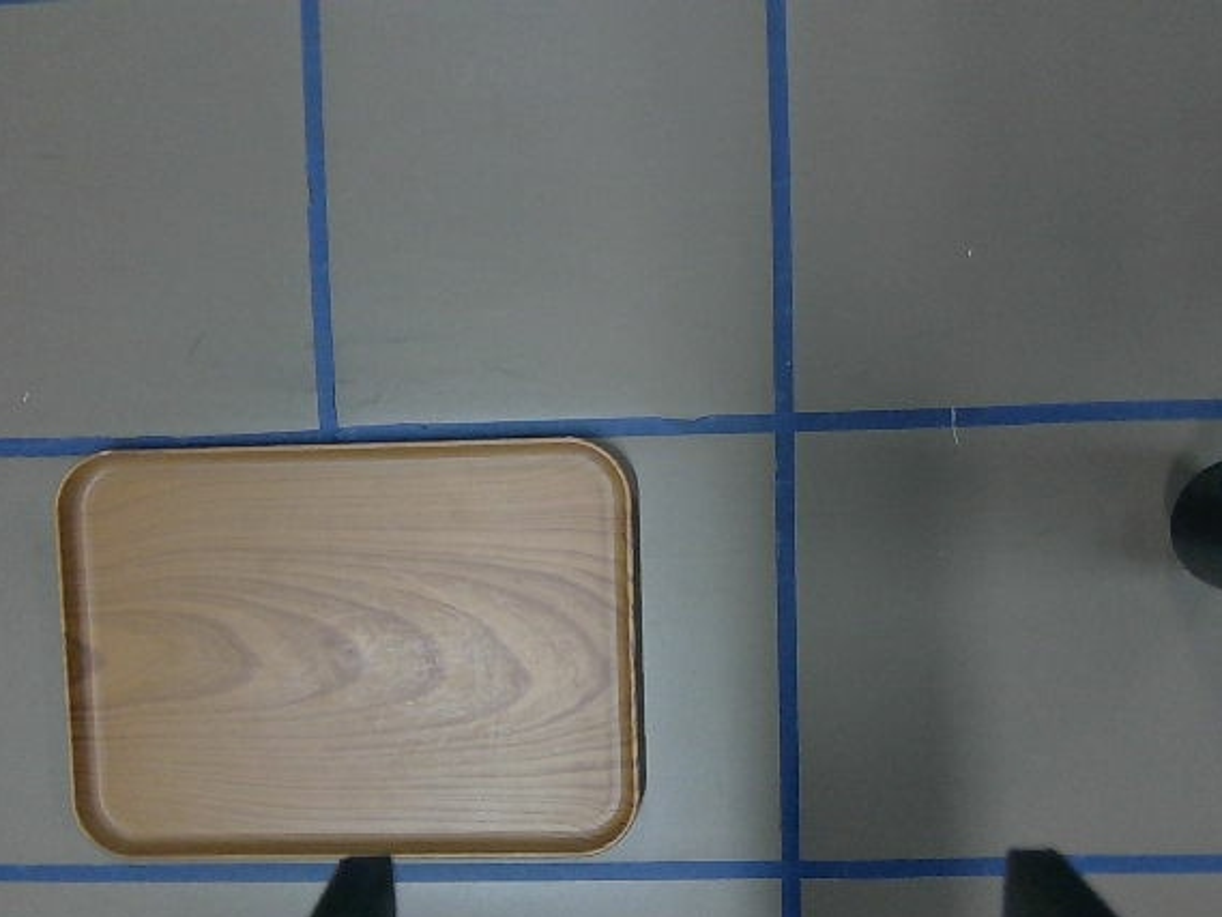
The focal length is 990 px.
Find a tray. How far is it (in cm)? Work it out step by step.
Pixel: (364, 649)
Edges: (66, 660), (635, 644)
Size in the image = sqrt((635 - 66)^2 + (660 - 644)^2) = 569 px
Physical size ≈ 31.3 cm
Distance from the camera = focal length * physical size / size in the image = 990 * 31.3 / 569 = 54.5 cm
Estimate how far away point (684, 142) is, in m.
0.515
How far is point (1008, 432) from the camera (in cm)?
51.6
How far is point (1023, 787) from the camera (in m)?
0.528
